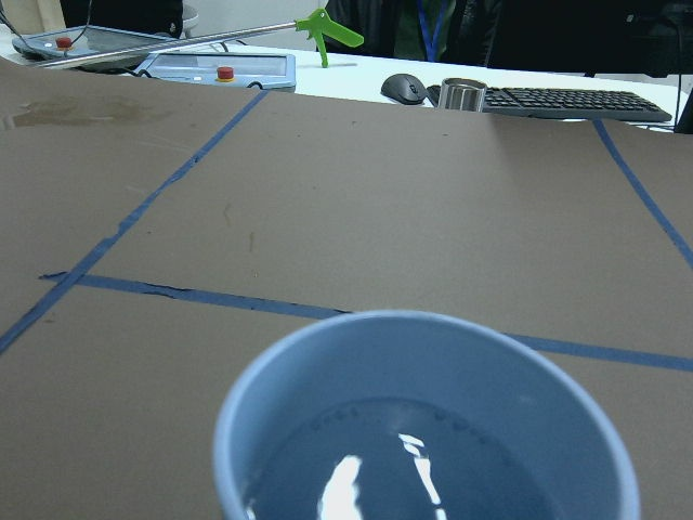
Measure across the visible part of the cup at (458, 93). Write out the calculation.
Real size ≈ 5.7 cm
Opposite edges: (439, 91), (484, 97)
Size in the image = √((484 - 439)² + (97 - 91)²) = 45 px
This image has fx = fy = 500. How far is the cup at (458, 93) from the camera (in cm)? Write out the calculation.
Depth = focal length × real size / size in the image = 500 × 5.7 / 45 = 63.3 cm
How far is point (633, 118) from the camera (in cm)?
92.4
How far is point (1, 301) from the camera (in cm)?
27.9
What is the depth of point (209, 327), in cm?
27.2
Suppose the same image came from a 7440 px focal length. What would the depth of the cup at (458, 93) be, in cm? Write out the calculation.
Depth = focal length × real size / size in the image = 7440 × 5.7 / 45 = 942.4 cm
